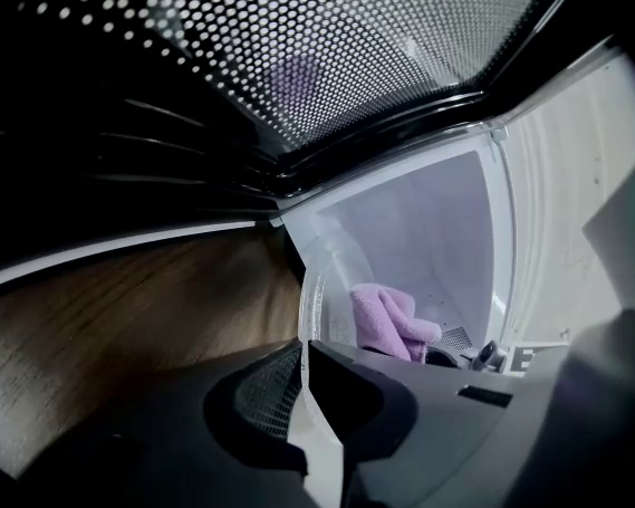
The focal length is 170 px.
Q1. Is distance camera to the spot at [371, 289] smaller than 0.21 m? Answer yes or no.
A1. Yes.

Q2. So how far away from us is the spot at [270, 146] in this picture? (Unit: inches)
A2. It's 2.7 in away.

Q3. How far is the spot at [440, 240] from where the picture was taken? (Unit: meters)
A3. Around 0.337 m.

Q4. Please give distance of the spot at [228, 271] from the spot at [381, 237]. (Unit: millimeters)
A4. It's about 392 mm.

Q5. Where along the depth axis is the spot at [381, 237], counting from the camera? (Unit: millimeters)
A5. It's 426 mm away.

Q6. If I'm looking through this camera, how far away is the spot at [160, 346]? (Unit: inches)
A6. Somewhere near 2.2 in.

